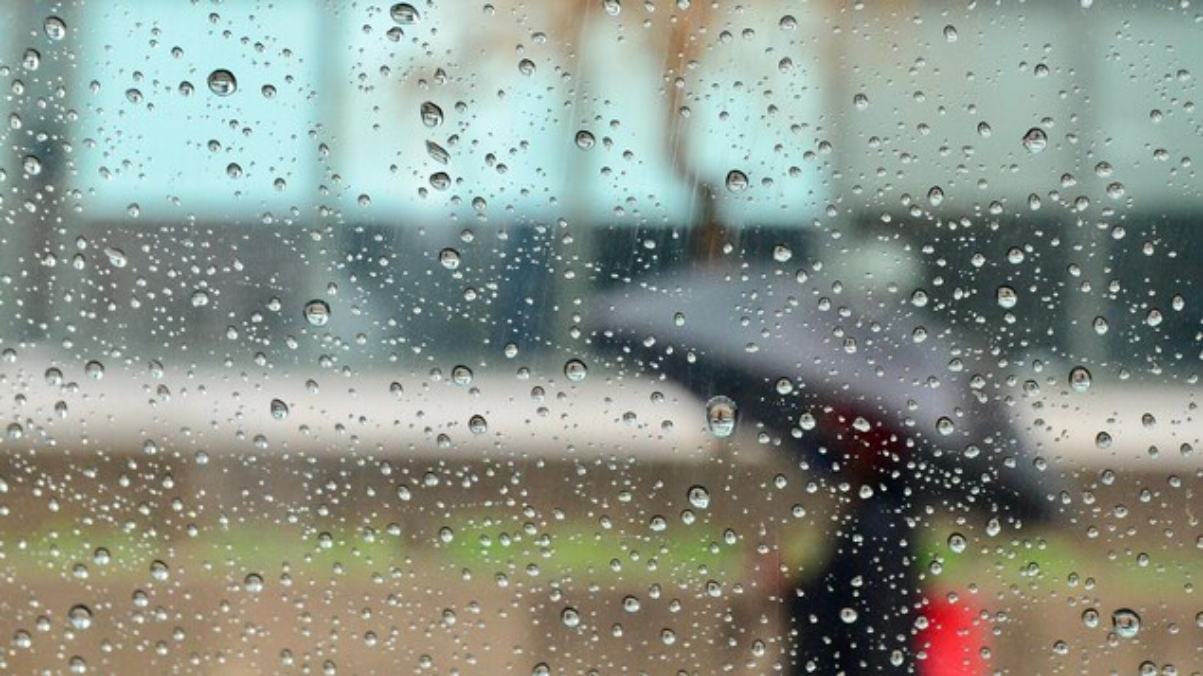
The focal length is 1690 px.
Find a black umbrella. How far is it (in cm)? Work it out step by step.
Pixel: (830, 373)
Endpoints: (603, 294), (1046, 480)
Size in pixels = sqrt((1046 - 603)^2 + (480 - 294)^2) = 480 px
Physical size: about 98.0 cm
Depth = focal length * physical size / size in pixels = 1690 * 98.0 / 480 = 345.0 cm
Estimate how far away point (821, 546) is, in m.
3.446
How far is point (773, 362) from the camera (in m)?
3.446
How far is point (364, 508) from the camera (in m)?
3.426
